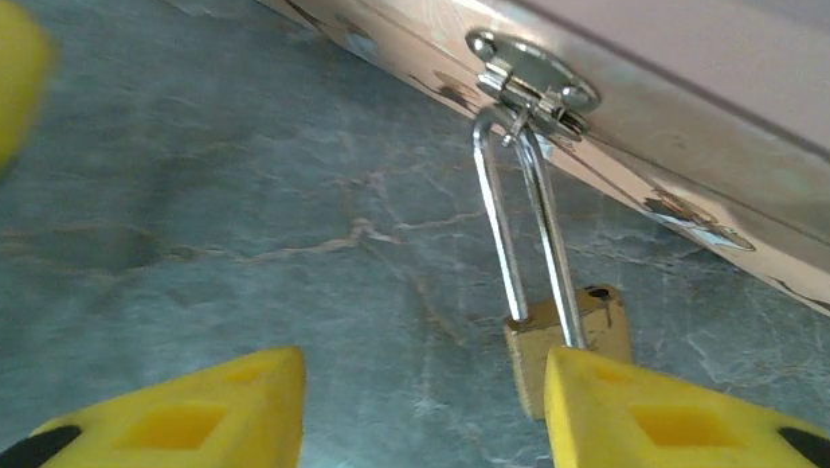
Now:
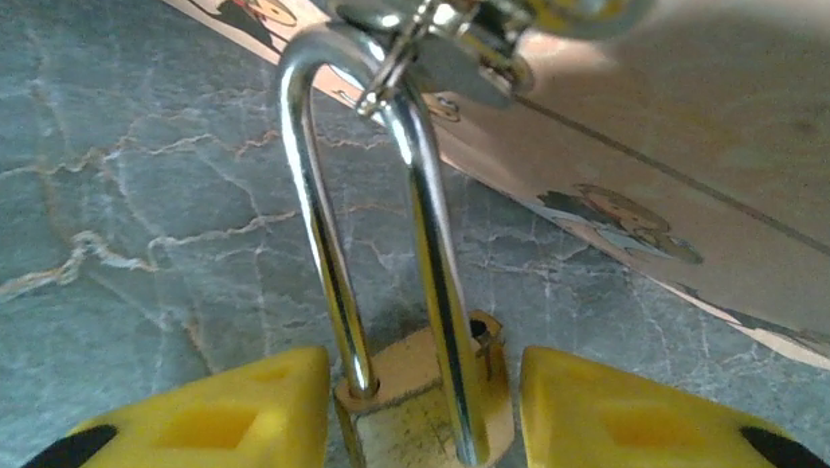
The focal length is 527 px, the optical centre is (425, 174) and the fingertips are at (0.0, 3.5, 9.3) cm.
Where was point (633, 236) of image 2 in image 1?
[708, 230]
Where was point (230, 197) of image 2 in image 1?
[441, 200]
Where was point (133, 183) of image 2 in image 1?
[387, 191]
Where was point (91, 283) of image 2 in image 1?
[364, 248]
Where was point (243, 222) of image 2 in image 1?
[449, 217]
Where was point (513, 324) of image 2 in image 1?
[635, 302]
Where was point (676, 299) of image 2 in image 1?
[787, 298]
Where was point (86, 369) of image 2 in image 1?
[359, 297]
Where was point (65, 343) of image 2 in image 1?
[350, 281]
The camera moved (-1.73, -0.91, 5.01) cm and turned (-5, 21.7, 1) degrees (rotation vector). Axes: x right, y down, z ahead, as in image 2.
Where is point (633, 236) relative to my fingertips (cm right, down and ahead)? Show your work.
Match in image 1: (708, 230)
Lens distortion: small
With the camera's turn undone = (708, 230) rotated by (5, -21.7, -1) degrees = (485, 177)
Disparity in x = 485 − 633 = -148 px
Pixels from centre = 485 − 425 = 60 px
Depth = (focal length × move right − pixels from centre × move ahead) ÷ disparity = (527 × (-1.73) − 60 × 5.01) ÷ (-148) = (-911.71 − 300.6) ÷ (-148) = -1212.31 ÷ (-148) = 8.2 cm
Right of the camera = (x − centre x) × depth ÷ focal length = (633 − 425) × 8.2 ÷ 527 = 3.2 cm
Down from the camera = (y − centre y) × depth ÷ focal length = (236 − 174) × 8.2 ÷ 527 = 1.0 cm
From the fingertips = (right, down, depth) − fingertips = (3.2, 1.0, 8.2) − (0.0, 3.5, 9.3) = (3.2, -2.5, -1.1) cm
Between the fingers? no
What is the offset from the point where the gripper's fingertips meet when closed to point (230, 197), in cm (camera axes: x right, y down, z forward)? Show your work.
Match in image 1: (441, 200)
Lens distortion: small
With the camera's turn undone = (441, 200) rotated by (5, -21.7, -1) degrees = (234, 155)
Disparity in y = 155 − 197 = -42 px
Pixels from centre = 155 − 174 = -19 px
Depth = (focal length × move down − pixels from centre × move ahead) ÷ disparity = (527 × (-0.91) − (-19) × 5.01) ÷ (-42) = (-479.57 − (-95.19)) ÷ (-42) = -384.38 ÷ (-42) = 9.2 cm
Right of the camera = (x − centre x) × depth ÷ focal length = (230 − 425) × 9.2 ÷ 527 = -3.4 cm
Down from the camera = (y − centre y) × depth ÷ focal length = (197 − 174) × 9.2 ÷ 527 = 0.4 cm
From the fingertips = (right, down, depth) − fingertips = (-3.4, 0.4, 9.2) − (0.0, 3.5, 9.3) = (-3.4, -3.1, -0.1) cm
Between the fingers? no
